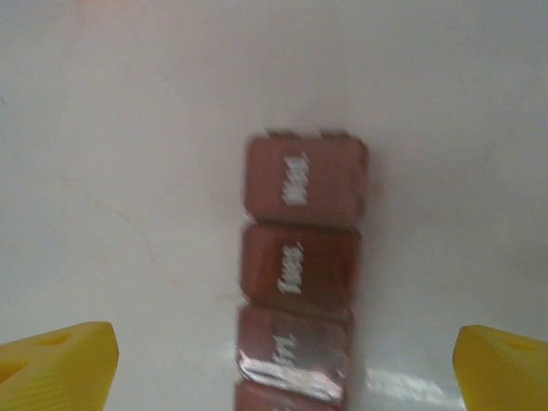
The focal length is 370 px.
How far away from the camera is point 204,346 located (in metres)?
0.162

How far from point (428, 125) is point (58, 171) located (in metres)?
0.179

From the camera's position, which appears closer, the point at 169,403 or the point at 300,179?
the point at 300,179

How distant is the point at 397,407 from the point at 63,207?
182mm

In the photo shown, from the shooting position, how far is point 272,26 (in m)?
0.138

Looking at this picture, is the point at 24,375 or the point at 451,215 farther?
the point at 451,215

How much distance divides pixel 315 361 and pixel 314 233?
0.041 meters

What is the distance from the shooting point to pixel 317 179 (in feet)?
0.360

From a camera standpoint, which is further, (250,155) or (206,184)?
(206,184)

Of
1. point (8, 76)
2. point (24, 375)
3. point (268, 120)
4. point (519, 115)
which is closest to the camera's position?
point (24, 375)

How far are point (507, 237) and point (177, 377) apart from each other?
0.488 ft

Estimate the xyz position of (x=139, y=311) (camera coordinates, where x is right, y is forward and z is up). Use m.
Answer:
(-0.065, 0.176, -0.051)

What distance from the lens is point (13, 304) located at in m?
0.217

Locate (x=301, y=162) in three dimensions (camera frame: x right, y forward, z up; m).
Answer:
(0.008, 0.111, 0.013)

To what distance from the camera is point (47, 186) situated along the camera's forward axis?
7.76 inches

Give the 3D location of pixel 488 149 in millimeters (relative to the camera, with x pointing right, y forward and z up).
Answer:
(66, 112, 17)

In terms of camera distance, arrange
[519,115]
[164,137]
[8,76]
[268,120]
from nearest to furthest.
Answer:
1. [519,115]
2. [268,120]
3. [164,137]
4. [8,76]

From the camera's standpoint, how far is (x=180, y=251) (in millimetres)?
163

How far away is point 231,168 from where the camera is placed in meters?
0.150

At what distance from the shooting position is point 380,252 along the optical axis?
0.128m

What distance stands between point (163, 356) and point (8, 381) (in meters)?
0.116

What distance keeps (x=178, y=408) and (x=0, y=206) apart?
15.6cm

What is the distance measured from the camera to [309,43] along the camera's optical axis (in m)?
0.133
